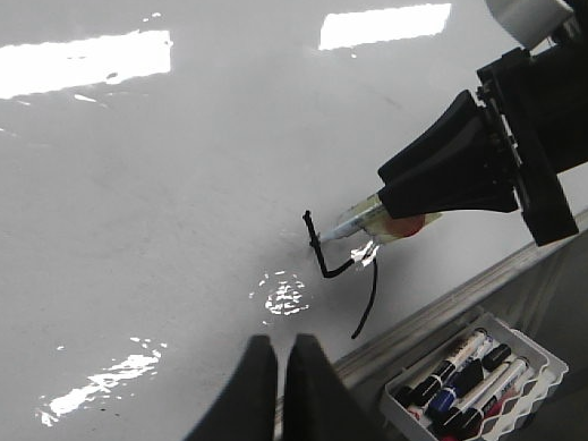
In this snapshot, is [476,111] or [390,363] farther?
[390,363]

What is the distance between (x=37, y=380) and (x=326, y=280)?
183 millimetres

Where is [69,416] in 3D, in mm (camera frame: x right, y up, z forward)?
(-105, -92, 262)

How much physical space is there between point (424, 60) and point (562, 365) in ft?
1.345

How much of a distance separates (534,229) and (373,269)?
143 millimetres

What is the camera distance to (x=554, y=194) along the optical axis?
264mm

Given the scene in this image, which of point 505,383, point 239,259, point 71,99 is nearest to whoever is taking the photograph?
point 71,99

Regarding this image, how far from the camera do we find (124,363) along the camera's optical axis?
11.11 inches

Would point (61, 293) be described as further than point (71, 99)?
No

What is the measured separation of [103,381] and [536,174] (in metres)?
0.233

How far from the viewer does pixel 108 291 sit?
28.5 cm

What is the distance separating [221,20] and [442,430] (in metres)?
0.404

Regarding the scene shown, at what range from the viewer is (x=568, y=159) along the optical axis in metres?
0.290

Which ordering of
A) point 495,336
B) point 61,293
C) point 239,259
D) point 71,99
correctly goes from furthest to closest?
1. point 495,336
2. point 239,259
3. point 71,99
4. point 61,293

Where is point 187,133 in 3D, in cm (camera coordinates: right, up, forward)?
(-6.4, 5.2, 33.4)

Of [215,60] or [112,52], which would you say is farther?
[215,60]

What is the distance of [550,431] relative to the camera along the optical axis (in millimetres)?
1429

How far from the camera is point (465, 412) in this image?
0.533m

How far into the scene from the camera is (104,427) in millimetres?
270

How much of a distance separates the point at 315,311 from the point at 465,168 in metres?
0.129

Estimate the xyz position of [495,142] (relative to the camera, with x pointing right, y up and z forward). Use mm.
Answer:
(105, 41, 294)

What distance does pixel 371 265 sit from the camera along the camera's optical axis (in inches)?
15.66

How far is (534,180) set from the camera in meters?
0.273
